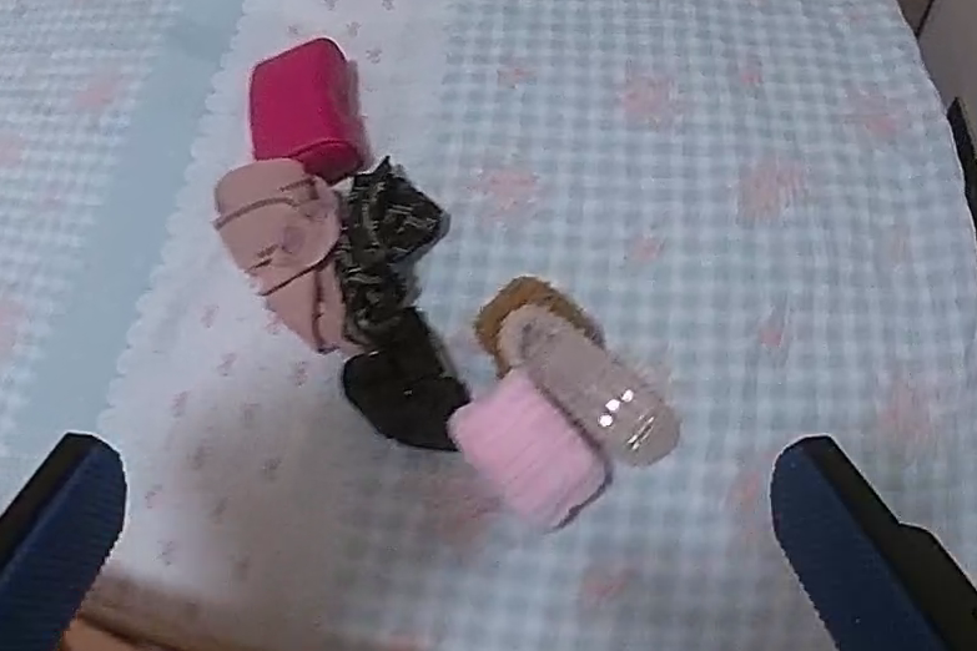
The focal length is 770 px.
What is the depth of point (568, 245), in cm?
46.0
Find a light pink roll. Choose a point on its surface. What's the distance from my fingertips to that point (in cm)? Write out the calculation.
Where the fingertips would meet: at (450, 436), depth ≈ 12.9 cm
Light pink roll: at (514, 434), depth ≈ 36.2 cm
Ahead = object depth − fingertip depth = 36.2 − 12.9 = 23.3 cm
Right of the fingertips ≈ 3.3 cm
Down from the fingertips ≈ 6.5 cm
Straight-line distance = √(ahead² + right² + down²) = √(23.3² + 3.3² + 6.5²) = 24.4 cm
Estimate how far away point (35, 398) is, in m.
0.452
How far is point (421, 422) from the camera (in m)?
0.398
